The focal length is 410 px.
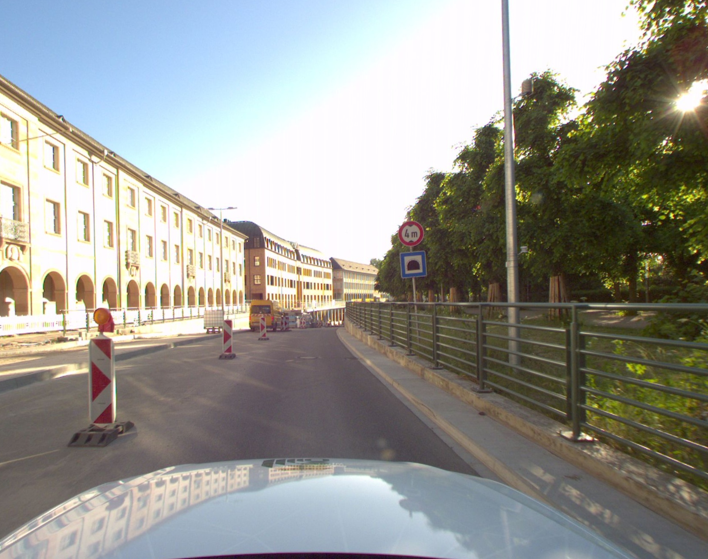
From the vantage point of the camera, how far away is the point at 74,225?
25773 mm

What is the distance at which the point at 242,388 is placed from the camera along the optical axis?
296 inches

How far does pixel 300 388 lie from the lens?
7555 millimetres

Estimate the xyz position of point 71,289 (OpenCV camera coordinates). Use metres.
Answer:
(-18.83, 0.66, 24.91)

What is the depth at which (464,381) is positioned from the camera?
6.72 meters

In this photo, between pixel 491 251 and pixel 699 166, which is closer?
pixel 699 166

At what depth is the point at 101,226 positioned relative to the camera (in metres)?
29.3

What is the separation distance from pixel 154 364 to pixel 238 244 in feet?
197

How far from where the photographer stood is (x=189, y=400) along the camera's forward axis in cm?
635

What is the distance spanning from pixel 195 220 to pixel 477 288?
3488 cm

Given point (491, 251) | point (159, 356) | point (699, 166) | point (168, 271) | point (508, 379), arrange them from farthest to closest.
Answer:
1. point (168, 271)
2. point (491, 251)
3. point (159, 356)
4. point (699, 166)
5. point (508, 379)

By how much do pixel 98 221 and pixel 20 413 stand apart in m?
28.3

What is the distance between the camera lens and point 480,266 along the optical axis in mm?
24429

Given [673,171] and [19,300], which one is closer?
[673,171]

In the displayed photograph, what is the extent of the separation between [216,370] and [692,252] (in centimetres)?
1173

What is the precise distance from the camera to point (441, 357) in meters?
8.30

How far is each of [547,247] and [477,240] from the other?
4760mm

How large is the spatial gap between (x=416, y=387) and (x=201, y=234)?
165 ft

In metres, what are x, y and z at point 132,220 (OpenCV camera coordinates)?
(-19.53, -5.17, 33.99)

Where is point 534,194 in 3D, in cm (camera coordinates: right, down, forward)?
(623, -295, 1613)

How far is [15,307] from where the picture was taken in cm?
2057

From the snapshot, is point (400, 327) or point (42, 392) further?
point (400, 327)

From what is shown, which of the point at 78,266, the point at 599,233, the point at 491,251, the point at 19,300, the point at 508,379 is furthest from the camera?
the point at 78,266
